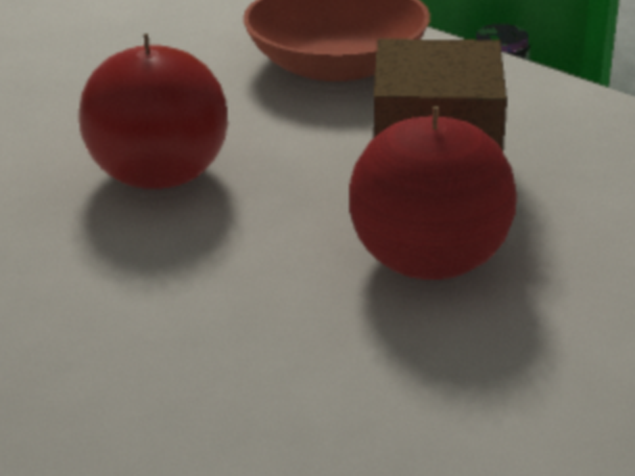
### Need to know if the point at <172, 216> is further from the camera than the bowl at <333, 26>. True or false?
False

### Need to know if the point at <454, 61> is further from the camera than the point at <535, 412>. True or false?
True

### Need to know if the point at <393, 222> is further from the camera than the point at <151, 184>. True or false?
False

